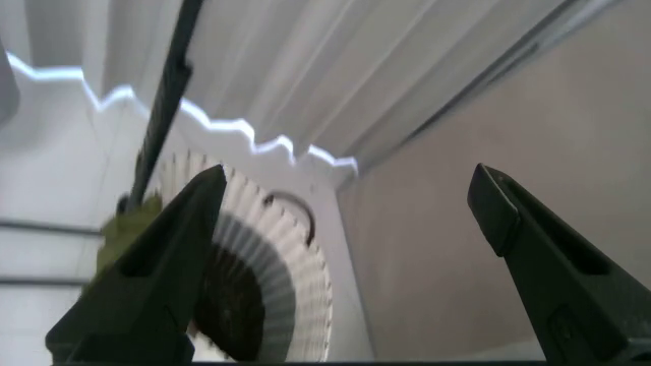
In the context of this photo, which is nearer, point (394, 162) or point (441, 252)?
point (441, 252)

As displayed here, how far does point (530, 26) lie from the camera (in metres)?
1.090

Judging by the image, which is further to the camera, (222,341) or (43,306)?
(222,341)

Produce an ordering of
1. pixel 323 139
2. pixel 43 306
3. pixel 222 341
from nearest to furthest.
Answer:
pixel 43 306, pixel 222 341, pixel 323 139

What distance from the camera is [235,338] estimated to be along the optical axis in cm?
96.0

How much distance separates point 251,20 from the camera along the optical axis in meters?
0.989

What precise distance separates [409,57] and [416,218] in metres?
0.583

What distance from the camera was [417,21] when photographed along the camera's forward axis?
1.032m

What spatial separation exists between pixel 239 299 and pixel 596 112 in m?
1.156

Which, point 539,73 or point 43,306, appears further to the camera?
point 539,73

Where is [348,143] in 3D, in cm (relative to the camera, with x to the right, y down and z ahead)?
(11.5, -17.7, 152.4)

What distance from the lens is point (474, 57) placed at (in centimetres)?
117.4

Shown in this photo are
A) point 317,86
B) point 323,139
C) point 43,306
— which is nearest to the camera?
point 43,306

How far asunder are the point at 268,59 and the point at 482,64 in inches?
30.80

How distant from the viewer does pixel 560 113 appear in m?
0.947

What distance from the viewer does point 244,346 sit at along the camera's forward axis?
0.928 meters

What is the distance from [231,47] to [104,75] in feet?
1.400

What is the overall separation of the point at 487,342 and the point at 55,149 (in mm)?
1413

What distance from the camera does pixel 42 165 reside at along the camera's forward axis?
933 millimetres

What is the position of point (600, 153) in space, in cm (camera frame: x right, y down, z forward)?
(73.4, -7.6, 85.6)

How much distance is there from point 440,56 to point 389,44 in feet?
0.688

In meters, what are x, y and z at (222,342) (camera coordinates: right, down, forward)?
(-0.298, 0.471, 0.956)

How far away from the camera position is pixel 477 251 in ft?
3.405
